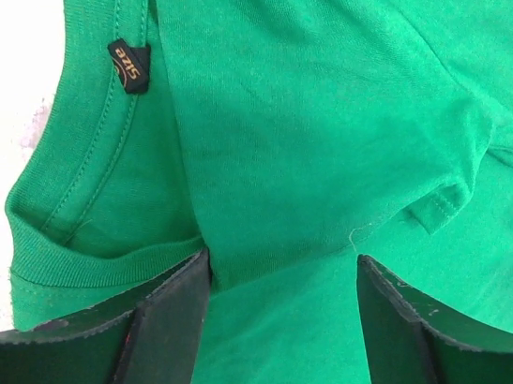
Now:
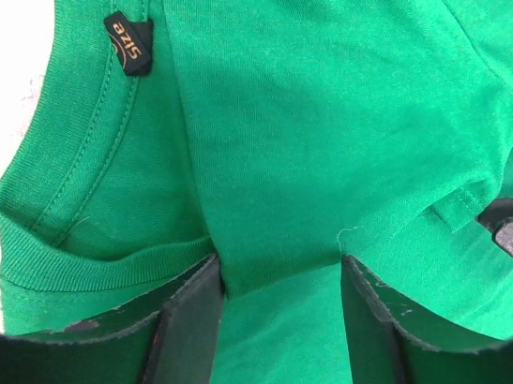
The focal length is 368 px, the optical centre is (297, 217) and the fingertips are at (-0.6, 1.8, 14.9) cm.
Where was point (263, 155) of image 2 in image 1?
[249, 164]
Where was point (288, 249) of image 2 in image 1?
[274, 245]
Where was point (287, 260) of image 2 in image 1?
[273, 256]
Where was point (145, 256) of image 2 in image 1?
[142, 254]
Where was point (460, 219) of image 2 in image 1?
[437, 222]
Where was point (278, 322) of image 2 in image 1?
[268, 319]
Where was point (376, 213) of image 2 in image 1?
[355, 213]
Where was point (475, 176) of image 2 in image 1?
[446, 181]
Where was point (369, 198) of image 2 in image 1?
[349, 200]
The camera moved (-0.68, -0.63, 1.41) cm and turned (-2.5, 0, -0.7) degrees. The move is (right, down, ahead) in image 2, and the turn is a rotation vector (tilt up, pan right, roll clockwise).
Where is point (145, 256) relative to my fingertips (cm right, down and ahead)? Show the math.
In image 1: (142, 254)
Lens distortion: small
Without the rotation = (142, 254) rotated by (2.5, 0, 0.7) degrees = (142, 236)
Shift in y = 236 - 256 = -20 px
Pixels from centre = 236 - 217 = 19 px
Depth = (focal length × move down - pixels from centre × move ahead) / shift = (368 × (-0.63) - 19 × 1.41) / (-20) = (-231.84 - 26.79) / (-20) = -258.63 / (-20) = 12.9 cm
Right of the camera = (x - centre x) × depth / focal length = (145 - 297) × 12.9 / 368 = -5.3 cm
Down from the camera = (y - centre y) × depth / focal length = (256 - 217) × 12.9 / 368 = 1.4 cm
Offset = (right, down, depth) - fingertips = (-5.3, 1.4, 12.9) - (-0.6, 1.8, 14.9) = (-4.7, -0.4, -2.0) cm
Between the fingers? no
